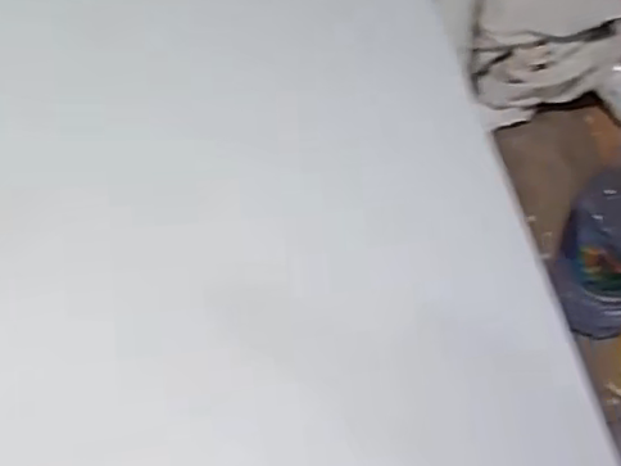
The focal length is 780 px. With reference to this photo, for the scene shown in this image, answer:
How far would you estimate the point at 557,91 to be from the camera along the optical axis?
69.3 cm

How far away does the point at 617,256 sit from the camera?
0.49m

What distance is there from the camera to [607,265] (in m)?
0.50

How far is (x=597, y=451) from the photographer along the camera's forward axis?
303mm

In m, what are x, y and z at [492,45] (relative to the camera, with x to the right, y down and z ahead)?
(0.168, -0.172, 0.695)

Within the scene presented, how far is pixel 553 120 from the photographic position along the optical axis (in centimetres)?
68.9

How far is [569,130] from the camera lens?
676 millimetres

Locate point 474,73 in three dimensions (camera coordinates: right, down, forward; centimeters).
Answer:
(15.7, -15.2, 72.5)

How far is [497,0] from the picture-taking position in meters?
0.70

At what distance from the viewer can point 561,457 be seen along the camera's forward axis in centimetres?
32.1

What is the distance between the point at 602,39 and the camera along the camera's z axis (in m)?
0.67
